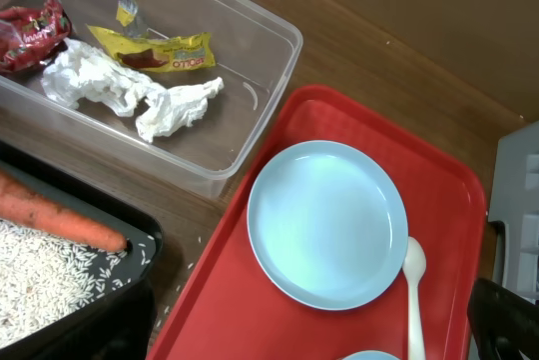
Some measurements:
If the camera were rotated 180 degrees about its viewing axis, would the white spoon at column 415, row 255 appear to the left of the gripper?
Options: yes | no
yes
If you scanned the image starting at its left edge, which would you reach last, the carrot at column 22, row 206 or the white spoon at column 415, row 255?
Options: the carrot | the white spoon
the white spoon
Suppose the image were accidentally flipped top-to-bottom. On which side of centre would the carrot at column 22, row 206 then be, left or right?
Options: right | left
left
